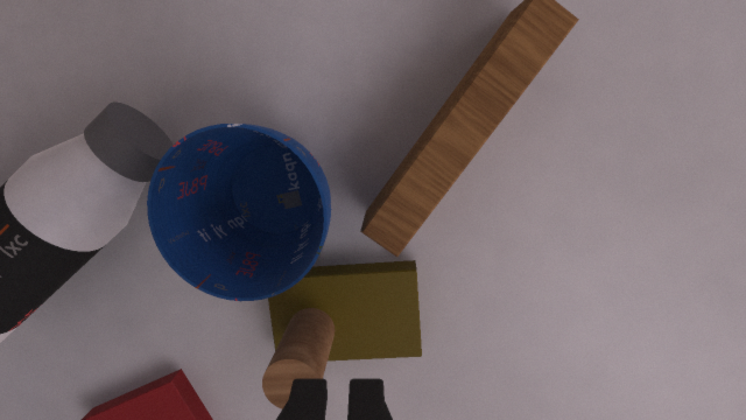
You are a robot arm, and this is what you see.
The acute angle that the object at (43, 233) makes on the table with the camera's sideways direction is 40°.
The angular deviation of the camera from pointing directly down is 13°.
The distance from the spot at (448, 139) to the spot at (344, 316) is 9cm.
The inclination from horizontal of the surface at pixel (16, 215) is 8°.
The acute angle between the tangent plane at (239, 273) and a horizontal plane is 83°.
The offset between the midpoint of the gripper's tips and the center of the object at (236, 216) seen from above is 6cm.
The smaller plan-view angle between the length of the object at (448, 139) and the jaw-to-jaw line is 55°.
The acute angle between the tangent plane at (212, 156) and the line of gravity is 13°.
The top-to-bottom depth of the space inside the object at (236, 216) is 5cm.
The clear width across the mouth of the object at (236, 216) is 6cm.
